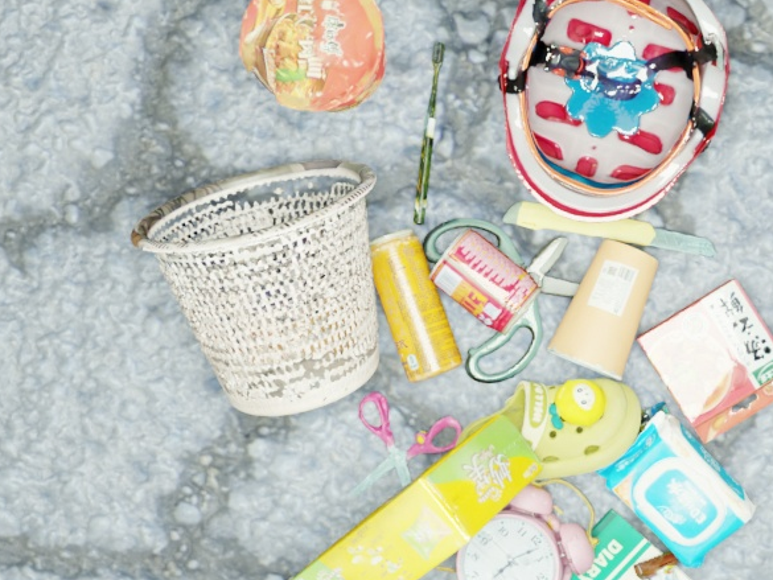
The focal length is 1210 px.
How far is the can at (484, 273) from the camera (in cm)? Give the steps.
Edges: (445, 249), (523, 314)
True size across the line of sight ≈ 9.8 cm
Apparent size = sqrt((523 - 445)^2 + (314 - 249)^2) = 102 px
Depth = focal length * true size / apparent size = 1210 * 9.8 / 102 = 116.3 cm
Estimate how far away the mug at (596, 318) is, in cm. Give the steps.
Edges: (632, 246), (583, 366)
True size across the line of sight ≈ 12.7 cm
Apparent size = sqrt((632 - 583)^2 + (366 - 246)^2) = 130 px
Depth = focal length * true size / apparent size = 1210 * 12.7 / 130 = 118.2 cm
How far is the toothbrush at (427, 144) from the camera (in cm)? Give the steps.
Edges: (439, 41), (418, 225)
True size across the line of sight ≈ 18.6 cm
Apparent size = sqrt((439 - 418)^2 + (225 - 41)^2) = 185 px
Depth = focal length * true size / apparent size = 1210 * 18.6 / 185 = 121.7 cm
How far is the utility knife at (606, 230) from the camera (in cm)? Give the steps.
Edges: (505, 211), (714, 246)
True size across the line of sight ≈ 21.0 cm
Apparent size = sqrt((714 - 505)^2 + (246 - 211)^2) = 212 px
Depth = focal length * true size / apparent size = 1210 * 21.0 / 212 = 119.9 cm
